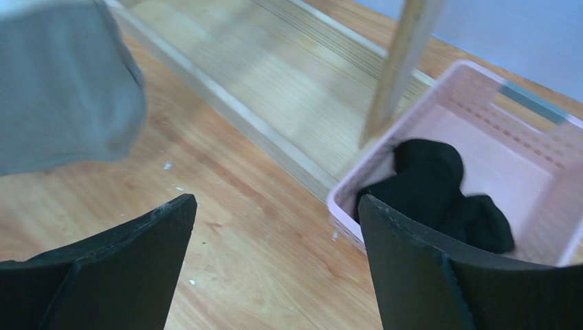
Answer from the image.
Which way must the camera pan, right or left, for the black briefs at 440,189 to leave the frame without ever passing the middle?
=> Left.
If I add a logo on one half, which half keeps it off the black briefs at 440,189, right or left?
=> Left.
